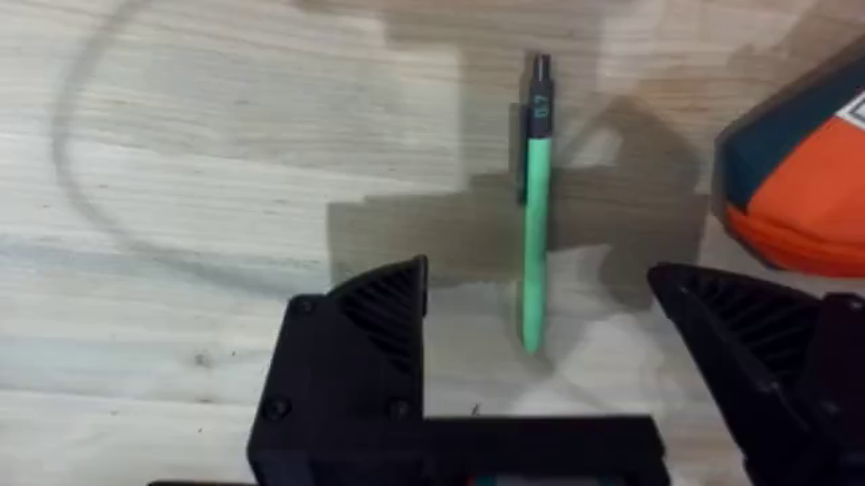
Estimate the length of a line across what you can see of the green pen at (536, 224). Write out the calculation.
Physical size ≈ 14.5 cm
Endpoints: (536, 54), (536, 351)
Apparent size = 351 - 54 = 297 px
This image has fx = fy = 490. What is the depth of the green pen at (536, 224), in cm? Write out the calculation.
Depth = focal length × physical size / apparent size = 490 × 14.5 / 297 = 23.9 cm
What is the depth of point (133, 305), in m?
0.243
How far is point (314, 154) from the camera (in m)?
0.222
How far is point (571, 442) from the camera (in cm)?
10.1
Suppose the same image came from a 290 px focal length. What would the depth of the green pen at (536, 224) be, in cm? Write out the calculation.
Depth = focal length × physical size / apparent size = 290 × 14.5 / 297 = 14.2 cm
